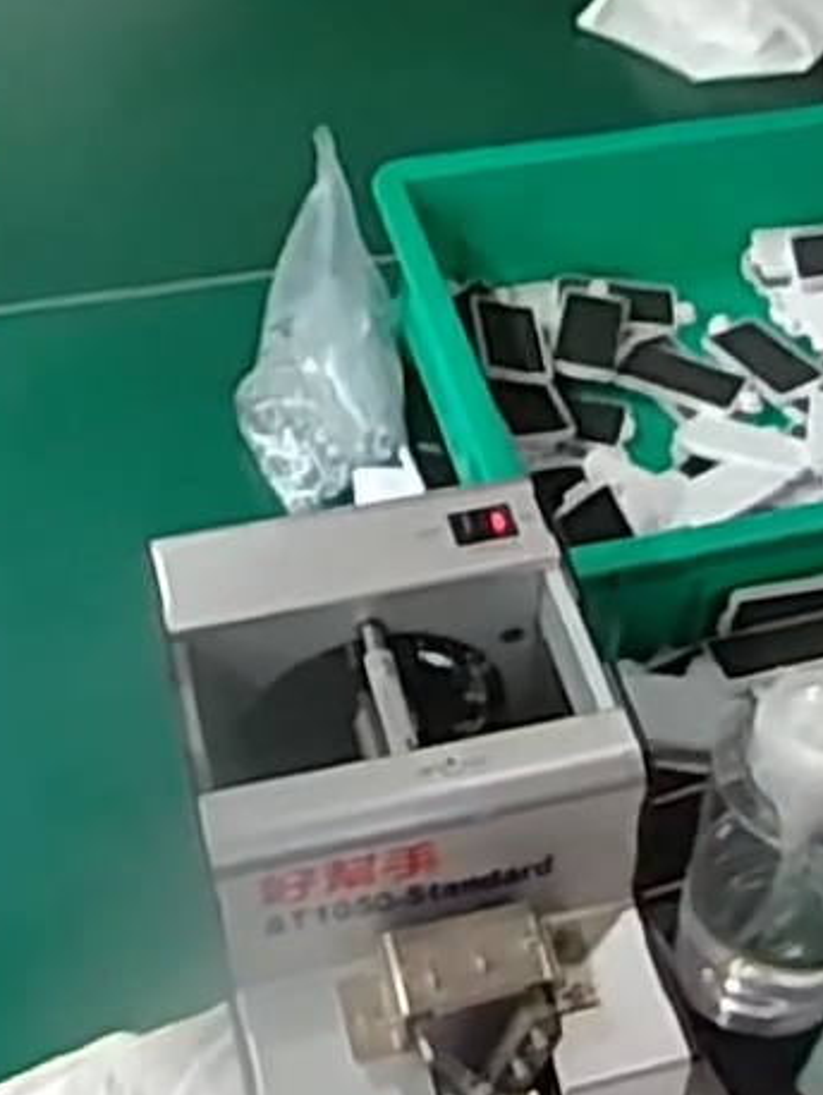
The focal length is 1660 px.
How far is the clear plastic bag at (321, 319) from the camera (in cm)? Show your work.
Edge pixels: (316, 131), (350, 495)
Actual size ≈ 16.2 cm
Size in pixels = √((350 - 316)² + (495 - 131)²) = 366 px
Distance from the camera = focal length × actual size / size in pixels = 1660 × 16.2 / 366 = 73.5 cm
